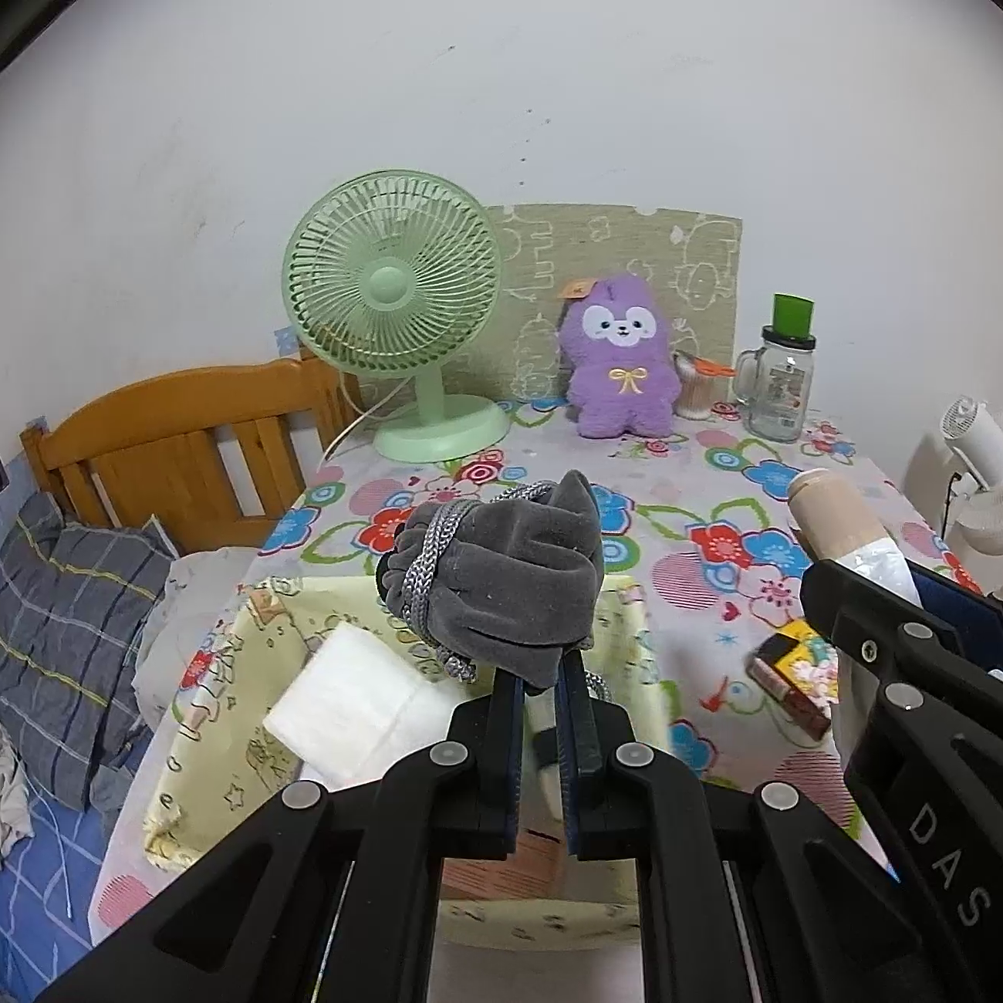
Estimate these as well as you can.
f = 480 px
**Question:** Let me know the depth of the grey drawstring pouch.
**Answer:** 10.8 centimetres

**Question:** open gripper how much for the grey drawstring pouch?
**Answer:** 5.2 centimetres

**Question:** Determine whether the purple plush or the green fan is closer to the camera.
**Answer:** the green fan

